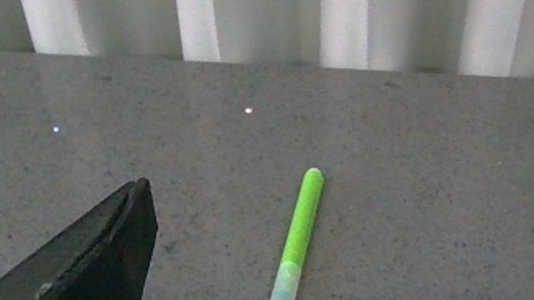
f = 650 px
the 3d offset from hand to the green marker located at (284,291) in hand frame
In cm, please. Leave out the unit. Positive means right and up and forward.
[-5.3, -26.8, +22.0]
